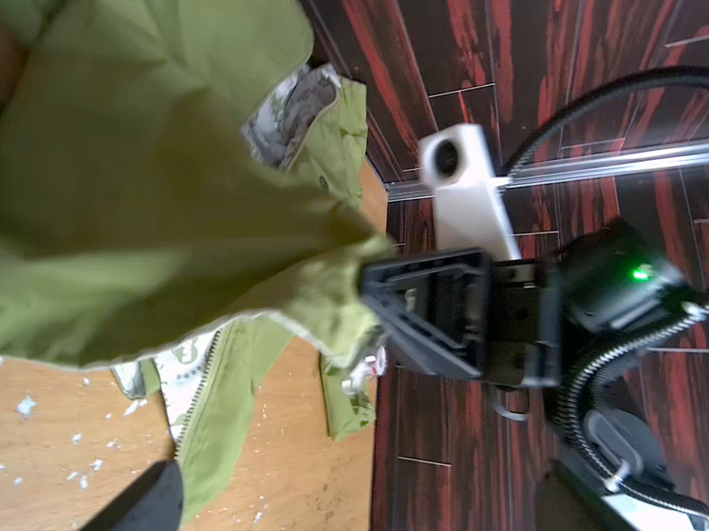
<question>Which object lies further away from the lens, the surface at [288, 149] or the surface at [186, 431]? Reply in plain English.</question>
<answer>The surface at [288, 149], by depth.</answer>
<question>How far would I have to move to get from the surface at [621, 27] to the surface at [175, 29] in a straight line, in inches? Reply in plain English.</question>
<answer>Looks like 22.1 in.</answer>
<question>Depth to the surface at [224, 81], please. Give it in inches. Reply in plain English.</question>
<answer>13.4 in, roughly.</answer>
<question>Please determine whether the surface at [621, 27] is closer to the camera than the surface at [473, 508]. (yes/no)</question>
<answer>yes</answer>
<question>I'd like the distance from the camera to the surface at [11, 415]. Give it in inches. Reply in plain English.</question>
<answer>8.8 in from the camera.</answer>
<question>For this image, determine the depth of the surface at [175, 29]. Give it in inches. Reply in plain English.</question>
<answer>About 11.5 in from the camera.</answer>
<question>need distance the surface at [11, 415] to the surface at [288, 149]
Give it in inches. Reply in plain English.</question>
<answer>Roughly 12.8 in.</answer>
